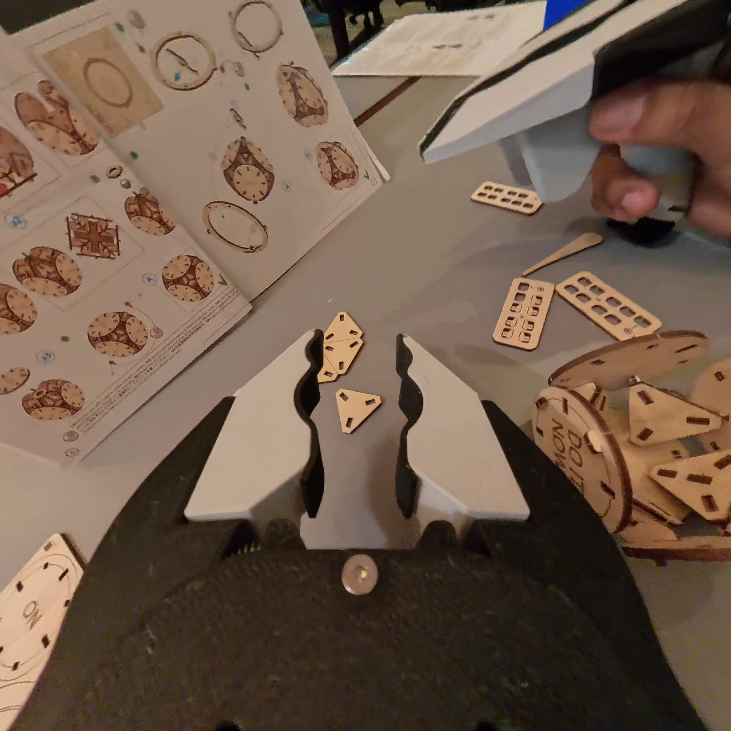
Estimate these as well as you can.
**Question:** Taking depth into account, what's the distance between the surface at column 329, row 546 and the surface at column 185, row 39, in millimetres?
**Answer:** A straight line from the surface at column 329, row 546 to the surface at column 185, row 39 would be 306 millimetres long.

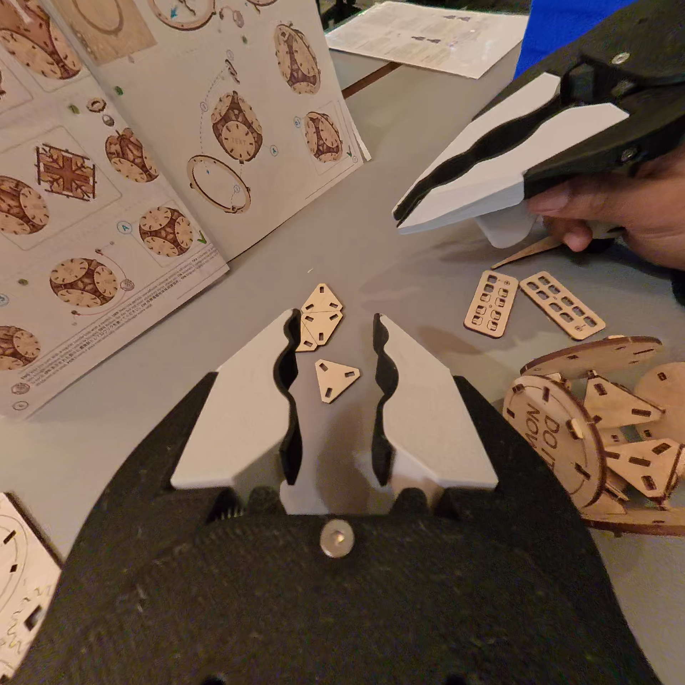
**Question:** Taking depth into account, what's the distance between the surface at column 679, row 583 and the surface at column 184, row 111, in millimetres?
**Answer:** A straight line from the surface at column 679, row 583 to the surface at column 184, row 111 would be 357 millimetres long.

